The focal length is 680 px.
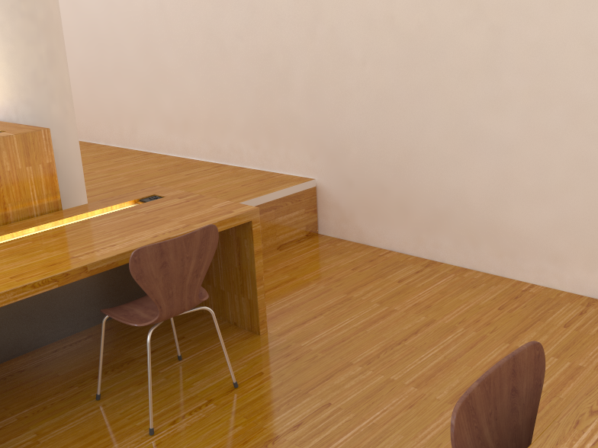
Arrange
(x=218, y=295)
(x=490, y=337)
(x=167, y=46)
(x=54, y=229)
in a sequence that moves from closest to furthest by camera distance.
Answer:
(x=54, y=229) < (x=490, y=337) < (x=218, y=295) < (x=167, y=46)

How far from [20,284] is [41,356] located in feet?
3.01

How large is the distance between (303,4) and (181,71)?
1333 mm

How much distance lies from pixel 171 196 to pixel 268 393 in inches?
43.3

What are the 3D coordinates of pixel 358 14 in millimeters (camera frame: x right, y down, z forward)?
(336, -1199, 3863)

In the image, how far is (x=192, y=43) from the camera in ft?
16.1

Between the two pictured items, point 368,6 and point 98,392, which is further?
point 368,6

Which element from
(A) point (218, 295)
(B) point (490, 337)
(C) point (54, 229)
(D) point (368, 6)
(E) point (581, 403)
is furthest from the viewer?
(D) point (368, 6)

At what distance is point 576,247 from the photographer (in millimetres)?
3354

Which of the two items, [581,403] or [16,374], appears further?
[16,374]

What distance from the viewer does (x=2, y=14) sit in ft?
10.6

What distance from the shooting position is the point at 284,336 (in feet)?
10.2

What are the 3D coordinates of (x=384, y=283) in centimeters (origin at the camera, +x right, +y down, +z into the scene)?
(45, 32, 364)

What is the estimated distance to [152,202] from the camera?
3.15 metres

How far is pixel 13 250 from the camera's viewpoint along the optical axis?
2.57 m

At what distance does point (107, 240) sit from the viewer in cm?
263

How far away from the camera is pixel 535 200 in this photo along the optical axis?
343 centimetres

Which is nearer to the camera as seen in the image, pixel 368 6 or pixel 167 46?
pixel 368 6

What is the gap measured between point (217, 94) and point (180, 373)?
2.57 meters

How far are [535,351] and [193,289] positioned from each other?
1329 mm

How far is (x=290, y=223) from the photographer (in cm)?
429

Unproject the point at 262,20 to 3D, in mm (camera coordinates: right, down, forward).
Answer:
(-241, -1322, 4380)

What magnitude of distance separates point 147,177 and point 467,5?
2426mm
